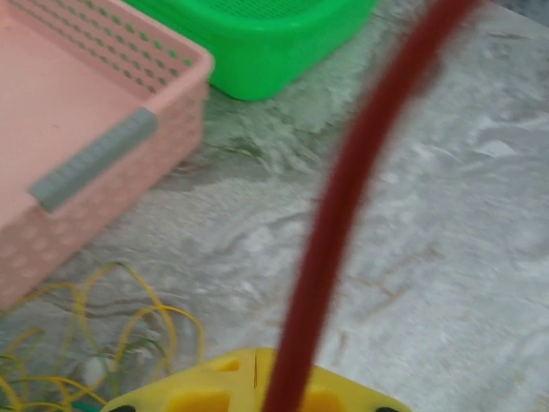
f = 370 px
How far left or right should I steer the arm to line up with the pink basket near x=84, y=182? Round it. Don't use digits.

nine centimetres to the left

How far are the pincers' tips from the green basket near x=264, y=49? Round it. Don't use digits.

twenty-three centimetres

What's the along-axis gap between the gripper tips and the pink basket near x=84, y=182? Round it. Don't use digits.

twelve centimetres

